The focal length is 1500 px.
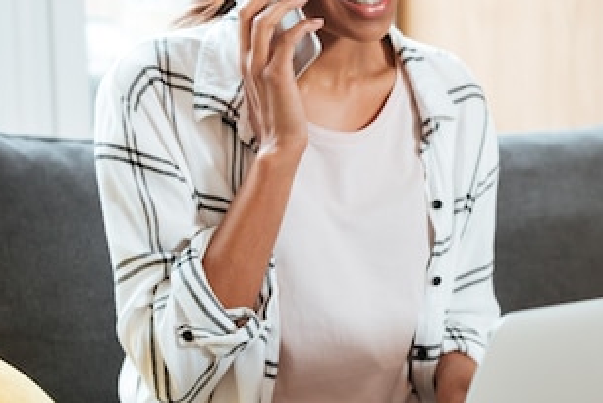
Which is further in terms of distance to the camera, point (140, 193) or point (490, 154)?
point (490, 154)

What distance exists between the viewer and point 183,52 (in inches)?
62.5

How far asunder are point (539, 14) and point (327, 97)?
1777 mm

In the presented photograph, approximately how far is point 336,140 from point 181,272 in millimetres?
277

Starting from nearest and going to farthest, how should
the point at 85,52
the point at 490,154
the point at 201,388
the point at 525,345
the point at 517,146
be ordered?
the point at 525,345
the point at 201,388
the point at 490,154
the point at 517,146
the point at 85,52

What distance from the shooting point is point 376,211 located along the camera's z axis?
5.30ft

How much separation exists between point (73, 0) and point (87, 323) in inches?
55.0

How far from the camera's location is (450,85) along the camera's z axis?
1761 mm

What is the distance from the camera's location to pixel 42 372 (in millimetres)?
1863

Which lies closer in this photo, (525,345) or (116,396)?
(525,345)

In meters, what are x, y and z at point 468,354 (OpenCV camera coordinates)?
(0.18, 0.17, 1.66)

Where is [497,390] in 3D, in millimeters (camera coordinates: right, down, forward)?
(144, 139, 1102)

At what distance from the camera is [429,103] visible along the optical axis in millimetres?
1697

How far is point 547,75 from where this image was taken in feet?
11.0

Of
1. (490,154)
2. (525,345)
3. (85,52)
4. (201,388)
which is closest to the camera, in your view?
(525,345)

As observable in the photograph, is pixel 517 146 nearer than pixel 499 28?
Yes

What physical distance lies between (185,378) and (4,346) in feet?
1.60

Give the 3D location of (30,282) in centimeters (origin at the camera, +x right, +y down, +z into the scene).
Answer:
(-33, 10, 188)

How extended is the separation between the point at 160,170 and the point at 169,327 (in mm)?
168

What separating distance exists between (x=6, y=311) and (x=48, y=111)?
53.7 inches

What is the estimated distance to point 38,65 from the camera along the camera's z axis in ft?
10.3

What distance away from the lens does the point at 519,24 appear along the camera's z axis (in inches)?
133

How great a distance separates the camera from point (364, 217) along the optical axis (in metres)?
1.61
